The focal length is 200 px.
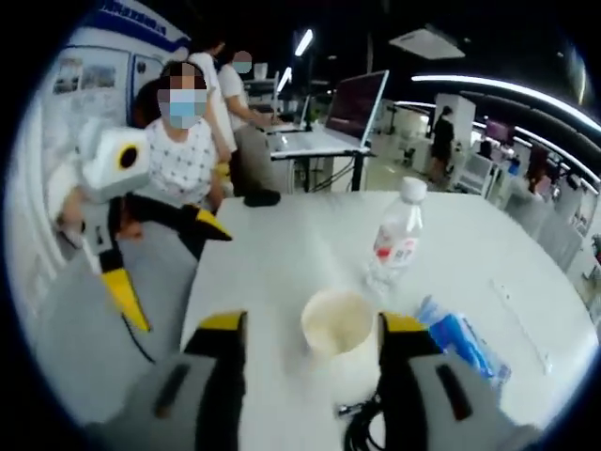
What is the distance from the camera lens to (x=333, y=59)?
3.525 metres

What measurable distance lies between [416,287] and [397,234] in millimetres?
136

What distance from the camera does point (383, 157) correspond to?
14.916ft

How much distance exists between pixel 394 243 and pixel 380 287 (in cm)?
8.8

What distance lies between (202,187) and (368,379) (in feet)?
2.604

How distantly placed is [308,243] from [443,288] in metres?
0.277

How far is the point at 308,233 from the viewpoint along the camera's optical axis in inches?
16.30

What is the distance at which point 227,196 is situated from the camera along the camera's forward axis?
39.12 inches

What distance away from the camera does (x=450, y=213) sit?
0.535m

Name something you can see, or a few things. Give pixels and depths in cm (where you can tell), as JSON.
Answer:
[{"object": "bottle", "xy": [392, 240], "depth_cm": 23.2}, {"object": "seated person", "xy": [178, 155], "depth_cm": 56.0}, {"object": "cup", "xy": [336, 322]}, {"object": "computer monitor", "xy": [355, 103], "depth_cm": 51.0}]

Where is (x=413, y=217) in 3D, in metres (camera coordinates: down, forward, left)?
(-0.013, 0.215, -0.126)

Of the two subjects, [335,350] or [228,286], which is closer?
[335,350]

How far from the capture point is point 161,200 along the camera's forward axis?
17.1 centimetres

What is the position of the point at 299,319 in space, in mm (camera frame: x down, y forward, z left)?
(124, 245, 14)

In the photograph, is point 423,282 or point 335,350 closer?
point 335,350

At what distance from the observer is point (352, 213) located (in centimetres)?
49.4

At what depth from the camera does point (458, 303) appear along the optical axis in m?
0.251

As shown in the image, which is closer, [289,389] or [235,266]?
[289,389]
